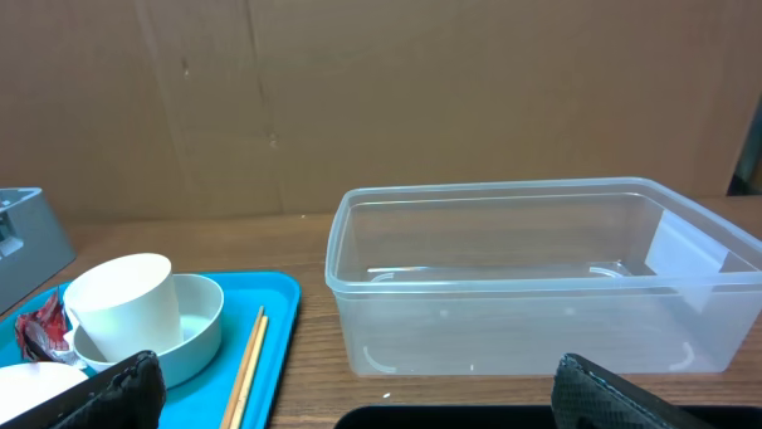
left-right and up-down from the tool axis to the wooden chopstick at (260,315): left by 10 cm, then down by 18 cm
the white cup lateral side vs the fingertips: left
